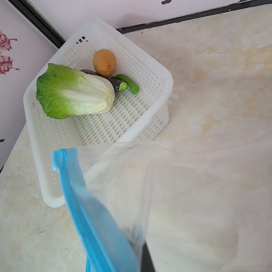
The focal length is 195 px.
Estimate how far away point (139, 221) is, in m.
0.293
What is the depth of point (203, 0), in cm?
44.7
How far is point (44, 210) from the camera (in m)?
0.445
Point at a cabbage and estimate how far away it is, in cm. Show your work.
Position in the image: (73, 93)
Endpoints: (36, 88), (114, 101)
Size in pixels = sqrt((114 - 36)^2 + (101 - 88)^2) = 79 px
True size ≈ 18.0 cm
Distance = focal length * true size / size in pixels = 195 * 18.0 / 79 = 44.4 cm
